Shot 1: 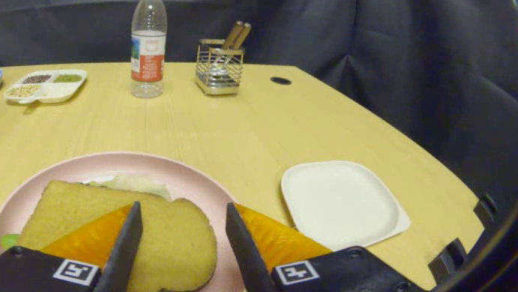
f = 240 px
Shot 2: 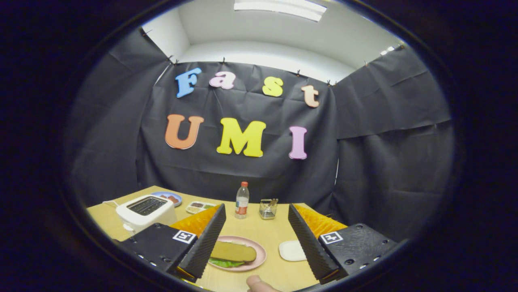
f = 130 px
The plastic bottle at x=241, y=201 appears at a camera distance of 56.4 centimetres.
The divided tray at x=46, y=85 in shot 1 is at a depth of 30.9 centimetres.
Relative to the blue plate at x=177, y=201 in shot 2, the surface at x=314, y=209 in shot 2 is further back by 45.2 centimetres.
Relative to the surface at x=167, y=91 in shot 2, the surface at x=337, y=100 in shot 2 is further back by 28.9 centimetres.
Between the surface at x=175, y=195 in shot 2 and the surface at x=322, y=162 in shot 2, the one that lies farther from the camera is the surface at x=322, y=162 in shot 2.
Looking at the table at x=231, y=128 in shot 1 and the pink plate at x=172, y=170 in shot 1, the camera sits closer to the pink plate.
